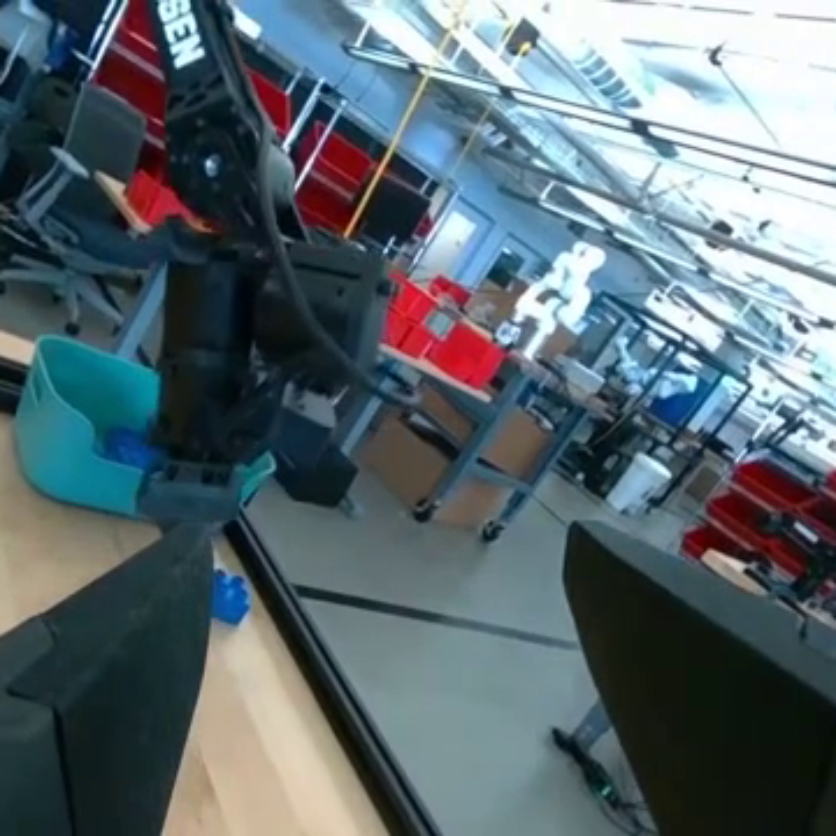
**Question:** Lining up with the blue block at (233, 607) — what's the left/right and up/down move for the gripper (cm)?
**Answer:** 7.1 cm to the left / 25.1 cm down.

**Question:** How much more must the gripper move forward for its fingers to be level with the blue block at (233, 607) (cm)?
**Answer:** About 35.5 cm.

